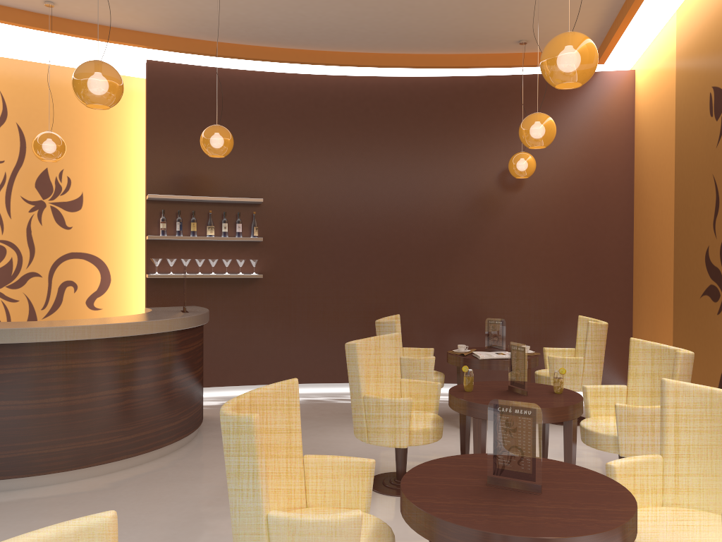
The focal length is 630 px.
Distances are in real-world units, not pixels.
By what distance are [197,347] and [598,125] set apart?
203 inches

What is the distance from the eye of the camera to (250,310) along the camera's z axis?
24.2ft

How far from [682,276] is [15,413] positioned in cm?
538

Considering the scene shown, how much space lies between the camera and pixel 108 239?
24.6ft

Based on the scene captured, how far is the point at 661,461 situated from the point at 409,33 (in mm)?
5207

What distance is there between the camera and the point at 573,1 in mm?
5834

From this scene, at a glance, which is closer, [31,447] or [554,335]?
[31,447]

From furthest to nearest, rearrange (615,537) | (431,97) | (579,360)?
(431,97)
(579,360)
(615,537)

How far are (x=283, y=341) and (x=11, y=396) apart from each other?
3566mm

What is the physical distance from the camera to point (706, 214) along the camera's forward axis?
16.2 ft

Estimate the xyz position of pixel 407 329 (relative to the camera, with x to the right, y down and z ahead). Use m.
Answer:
(0.56, 0.70, 7.57)

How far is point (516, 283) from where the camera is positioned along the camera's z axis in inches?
294

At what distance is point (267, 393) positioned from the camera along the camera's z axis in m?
2.72

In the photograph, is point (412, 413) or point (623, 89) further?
point (623, 89)

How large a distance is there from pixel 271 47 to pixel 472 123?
2508 mm

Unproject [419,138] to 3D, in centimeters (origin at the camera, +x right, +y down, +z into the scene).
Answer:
(71, -159, 754)

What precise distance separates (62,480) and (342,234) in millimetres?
4140

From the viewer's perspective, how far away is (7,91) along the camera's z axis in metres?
6.93

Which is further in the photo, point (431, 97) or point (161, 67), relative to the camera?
point (431, 97)

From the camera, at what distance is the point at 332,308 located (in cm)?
753

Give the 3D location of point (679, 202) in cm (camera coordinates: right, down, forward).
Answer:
(286, -62, 561)

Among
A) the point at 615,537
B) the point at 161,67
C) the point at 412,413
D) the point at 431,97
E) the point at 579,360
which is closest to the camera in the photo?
the point at 615,537

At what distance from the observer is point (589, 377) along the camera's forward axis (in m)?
5.89
